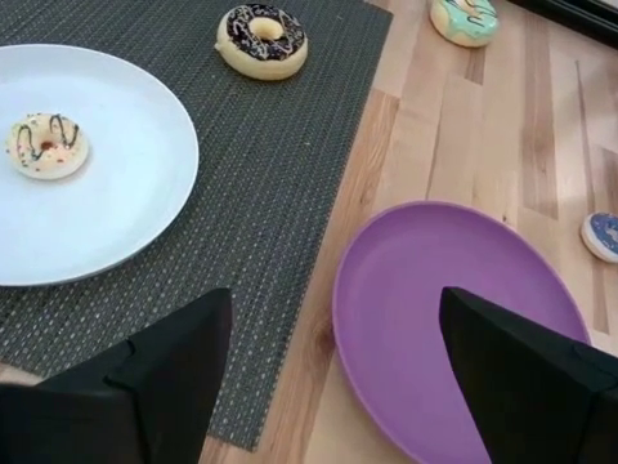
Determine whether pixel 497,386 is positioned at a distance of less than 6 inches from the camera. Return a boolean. true
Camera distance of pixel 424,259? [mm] 322 millimetres
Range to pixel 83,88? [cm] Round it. 31 centimetres
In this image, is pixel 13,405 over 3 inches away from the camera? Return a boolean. false
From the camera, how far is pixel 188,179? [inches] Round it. 11 inches
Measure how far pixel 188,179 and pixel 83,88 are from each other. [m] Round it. 0.12 metres
